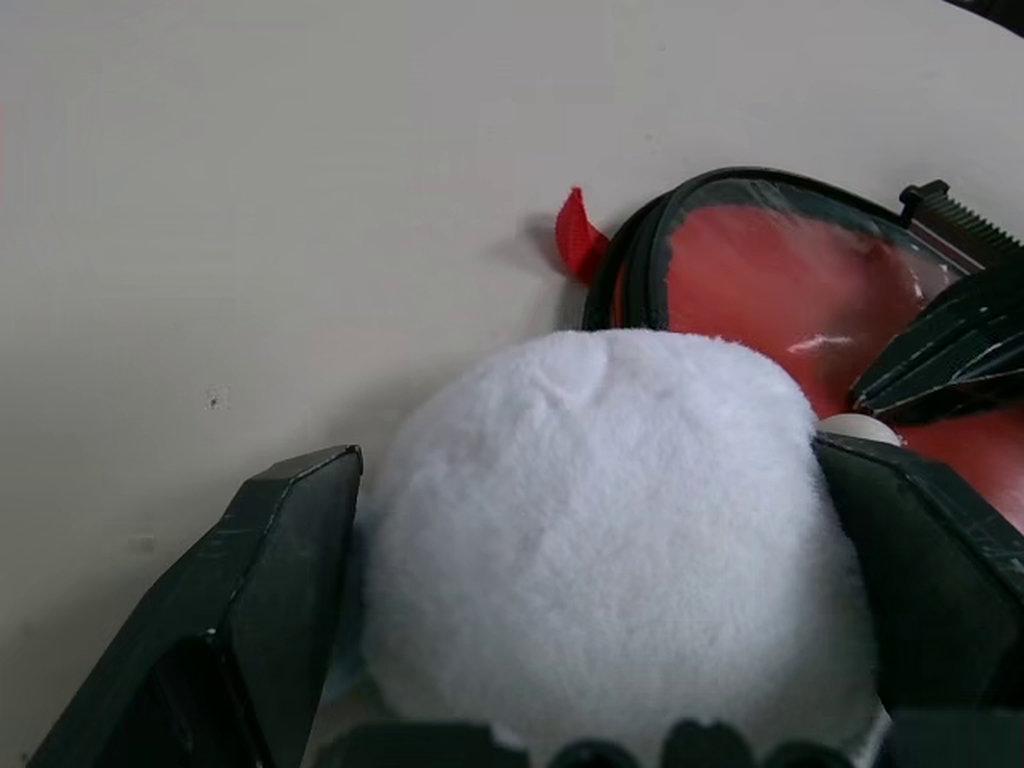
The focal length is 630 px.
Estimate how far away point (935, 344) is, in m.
0.146
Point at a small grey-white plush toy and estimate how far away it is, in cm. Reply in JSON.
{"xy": [608, 512], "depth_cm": 7.6}
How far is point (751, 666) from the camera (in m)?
0.073
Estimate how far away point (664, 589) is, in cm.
7.3
